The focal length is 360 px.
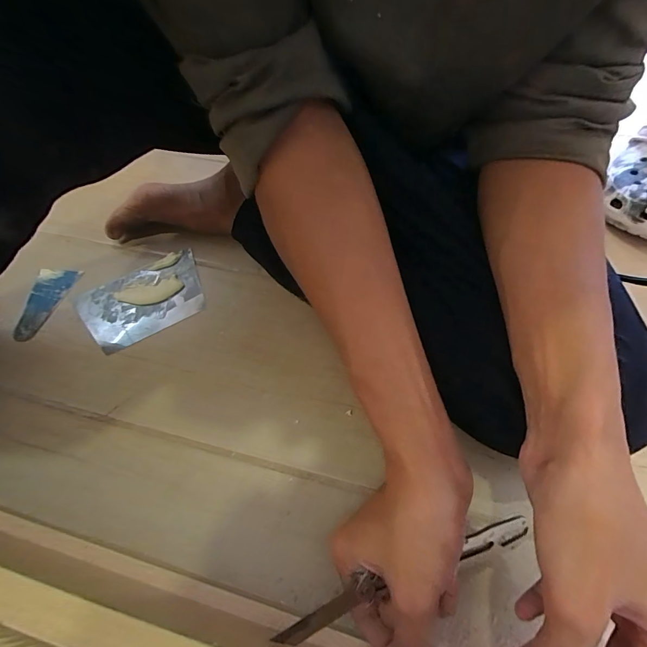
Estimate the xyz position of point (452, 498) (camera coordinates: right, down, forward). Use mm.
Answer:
(73, 99, 203)

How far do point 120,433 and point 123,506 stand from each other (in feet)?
0.21

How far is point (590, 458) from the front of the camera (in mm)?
169

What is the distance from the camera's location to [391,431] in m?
0.22

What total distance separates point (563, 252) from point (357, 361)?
5.71 inches

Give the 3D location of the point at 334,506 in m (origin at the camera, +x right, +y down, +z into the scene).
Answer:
(0.009, 0.152, 0.298)

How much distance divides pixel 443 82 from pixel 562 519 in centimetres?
25.9

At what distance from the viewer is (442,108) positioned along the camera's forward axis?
25.7 cm

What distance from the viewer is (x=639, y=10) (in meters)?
0.19

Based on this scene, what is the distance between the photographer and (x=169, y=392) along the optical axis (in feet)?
1.15

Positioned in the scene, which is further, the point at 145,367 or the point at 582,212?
the point at 145,367

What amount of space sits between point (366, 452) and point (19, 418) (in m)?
0.32

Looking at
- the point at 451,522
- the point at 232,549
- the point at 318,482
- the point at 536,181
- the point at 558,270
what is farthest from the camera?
the point at 318,482

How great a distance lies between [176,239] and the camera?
440 mm

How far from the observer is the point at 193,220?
1.399 feet

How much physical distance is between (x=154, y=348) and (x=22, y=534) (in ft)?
0.58

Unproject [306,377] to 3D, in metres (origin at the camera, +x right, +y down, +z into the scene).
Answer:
(-0.016, 0.054, 0.355)

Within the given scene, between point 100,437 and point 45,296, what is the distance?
191mm

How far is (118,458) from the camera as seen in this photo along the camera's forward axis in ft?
1.05

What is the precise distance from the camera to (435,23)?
0.21 m

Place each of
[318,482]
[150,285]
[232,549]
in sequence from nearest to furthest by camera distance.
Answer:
[232,549] → [318,482] → [150,285]

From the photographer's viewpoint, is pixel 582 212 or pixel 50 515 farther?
pixel 50 515

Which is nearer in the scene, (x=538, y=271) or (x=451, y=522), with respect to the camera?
(x=451, y=522)
